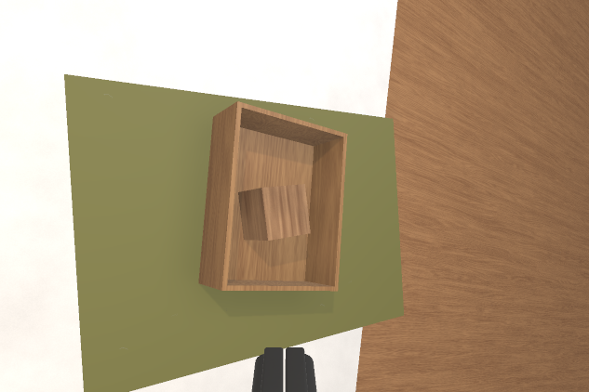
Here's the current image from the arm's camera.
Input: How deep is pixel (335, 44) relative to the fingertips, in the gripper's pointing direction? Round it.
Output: about 39 cm
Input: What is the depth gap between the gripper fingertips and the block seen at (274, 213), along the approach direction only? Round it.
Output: about 23 cm
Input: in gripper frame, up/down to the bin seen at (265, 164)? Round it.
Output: up 3 cm
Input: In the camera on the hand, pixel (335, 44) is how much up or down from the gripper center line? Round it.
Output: up 16 cm
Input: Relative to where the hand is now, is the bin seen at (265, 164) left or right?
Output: left
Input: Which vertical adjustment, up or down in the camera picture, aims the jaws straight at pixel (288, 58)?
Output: up
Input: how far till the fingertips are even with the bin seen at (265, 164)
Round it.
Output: about 29 cm
